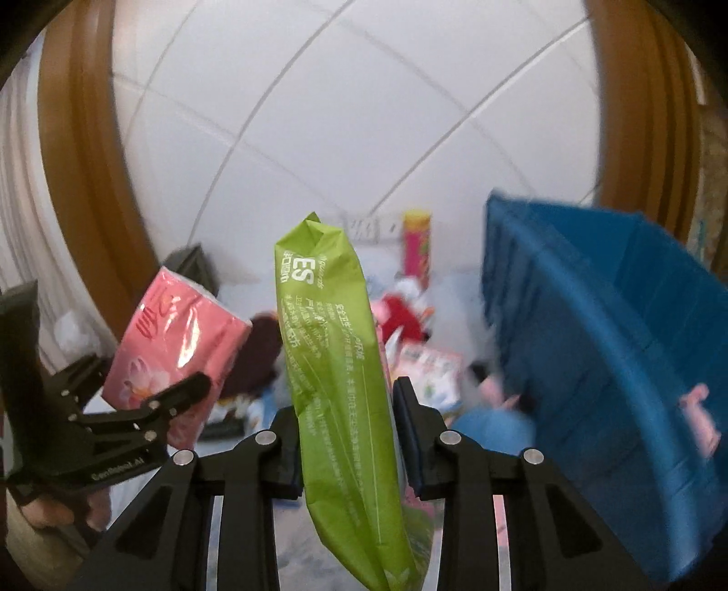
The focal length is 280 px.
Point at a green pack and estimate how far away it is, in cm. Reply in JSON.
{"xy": [342, 405], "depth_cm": 8.3}
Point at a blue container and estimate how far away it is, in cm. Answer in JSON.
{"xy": [554, 276], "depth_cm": 23.0}
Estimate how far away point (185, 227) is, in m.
0.764
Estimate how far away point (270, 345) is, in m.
0.482
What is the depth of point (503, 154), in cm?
57.7
